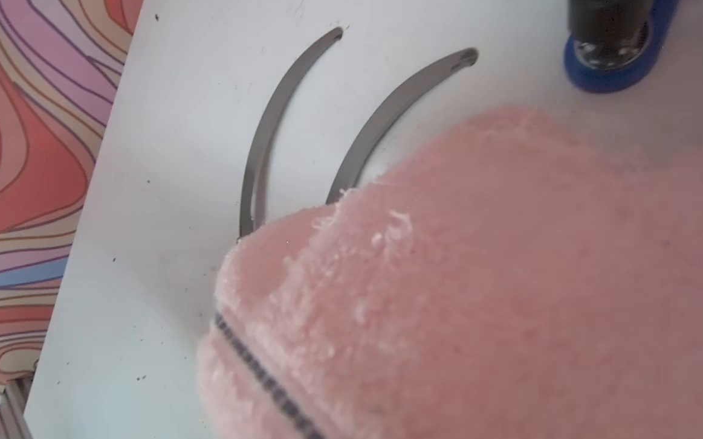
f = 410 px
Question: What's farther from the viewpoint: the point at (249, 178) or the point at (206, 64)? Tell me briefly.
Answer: The point at (206, 64) is the farther one.

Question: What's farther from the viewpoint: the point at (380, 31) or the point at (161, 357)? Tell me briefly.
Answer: The point at (161, 357) is the farther one.

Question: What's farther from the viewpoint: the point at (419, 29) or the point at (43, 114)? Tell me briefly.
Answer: The point at (43, 114) is the farther one.

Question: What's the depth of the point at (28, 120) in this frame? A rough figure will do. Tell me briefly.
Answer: 48 centimeters or so.

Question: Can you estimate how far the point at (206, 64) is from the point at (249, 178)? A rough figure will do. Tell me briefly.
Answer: Around 14 centimeters.

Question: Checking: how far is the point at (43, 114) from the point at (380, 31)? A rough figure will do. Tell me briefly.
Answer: I'd say 47 centimeters.

